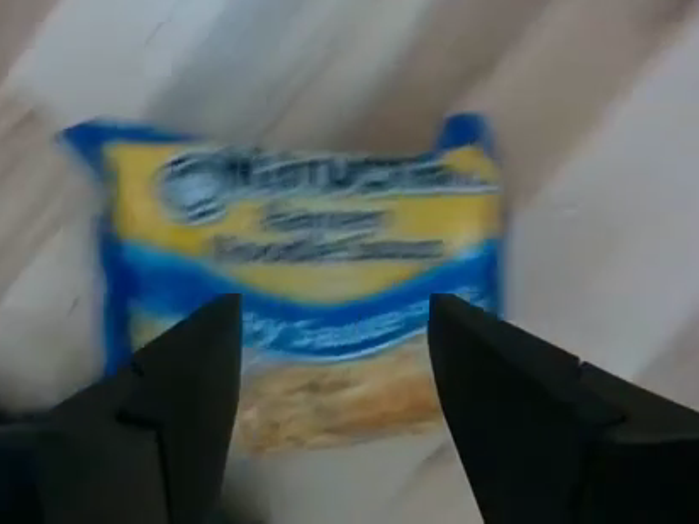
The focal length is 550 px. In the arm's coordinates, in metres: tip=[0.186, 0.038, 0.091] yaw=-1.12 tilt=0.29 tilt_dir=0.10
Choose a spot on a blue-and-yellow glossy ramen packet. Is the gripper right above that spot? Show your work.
Blue-and-yellow glossy ramen packet: at (297, 280)
Going straight down, the gripper lands at: (302, 276)
Gap right in the picture ≈ 0.000 m
Gap up in the picture ≈ -0.001 m
Picture right, in the arm's axes = (cos(yaw), sin(yaw)) = (cos(-1.12), sin(-1.12)) = (0.436, -0.900)
Picture up, in the arm's axes = (-sin(yaw), cos(yaw)) = (0.900, 0.436)
Move = gap right × picture right + gap up × picture up = 0.000 × (0.436, -0.900) + (-0.001) × (0.900, 0.436) = (-0.001, 0.000) m
Target = tip + move = (0.186, 0.038) + (-0.001, 0.000) = (0.185, 0.038) m
Distance to move = √((-0.001)² + 0.000²) = 0.001 m
Lined up (within 0.02 m)? 0.001 < 0.02, so yes
